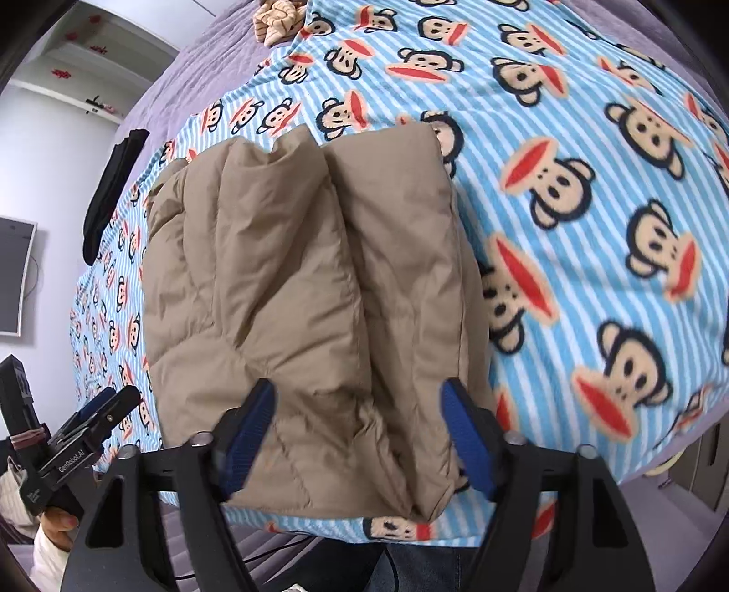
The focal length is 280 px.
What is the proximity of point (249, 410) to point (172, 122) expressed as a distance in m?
0.756

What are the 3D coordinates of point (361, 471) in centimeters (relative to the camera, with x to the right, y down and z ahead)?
(0.2, 8.5, 13.0)

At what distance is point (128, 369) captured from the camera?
1.287 feet

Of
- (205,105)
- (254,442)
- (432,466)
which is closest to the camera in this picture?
(254,442)

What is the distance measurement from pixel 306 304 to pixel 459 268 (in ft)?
0.259

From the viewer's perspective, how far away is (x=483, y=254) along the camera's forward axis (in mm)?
187

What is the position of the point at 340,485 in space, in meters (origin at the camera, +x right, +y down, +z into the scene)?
(-0.009, 0.094, 0.129)

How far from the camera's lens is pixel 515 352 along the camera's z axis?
170 millimetres

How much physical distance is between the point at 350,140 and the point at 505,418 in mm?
214

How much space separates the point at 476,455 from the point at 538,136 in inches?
9.09

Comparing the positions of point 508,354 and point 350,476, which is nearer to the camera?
point 350,476

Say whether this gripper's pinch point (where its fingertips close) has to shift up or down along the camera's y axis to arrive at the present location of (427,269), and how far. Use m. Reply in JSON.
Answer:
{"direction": "up", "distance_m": 0.057}

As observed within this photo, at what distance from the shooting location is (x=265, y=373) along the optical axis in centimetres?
14.1

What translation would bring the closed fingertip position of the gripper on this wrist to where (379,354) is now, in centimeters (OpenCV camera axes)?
(1.2, -1.2, 2.9)

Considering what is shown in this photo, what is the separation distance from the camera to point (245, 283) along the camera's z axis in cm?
13.9

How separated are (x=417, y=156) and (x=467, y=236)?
79 millimetres

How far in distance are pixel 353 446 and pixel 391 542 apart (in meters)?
0.159

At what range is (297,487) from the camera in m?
0.135

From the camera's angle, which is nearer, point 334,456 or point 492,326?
point 334,456

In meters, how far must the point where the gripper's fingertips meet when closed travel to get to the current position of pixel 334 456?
0.047

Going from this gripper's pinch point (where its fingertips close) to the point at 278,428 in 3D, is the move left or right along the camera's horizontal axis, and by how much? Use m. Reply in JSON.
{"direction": "left", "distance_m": 0.046}

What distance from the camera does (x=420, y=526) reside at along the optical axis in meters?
0.182

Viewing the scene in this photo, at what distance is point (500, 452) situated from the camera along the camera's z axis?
65 millimetres

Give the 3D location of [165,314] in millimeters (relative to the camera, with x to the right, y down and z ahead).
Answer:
(-142, 3, 171)

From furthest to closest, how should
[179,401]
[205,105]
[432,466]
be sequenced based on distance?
[205,105] → [179,401] → [432,466]

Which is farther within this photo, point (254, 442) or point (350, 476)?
point (350, 476)

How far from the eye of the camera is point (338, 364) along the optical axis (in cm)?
13.3
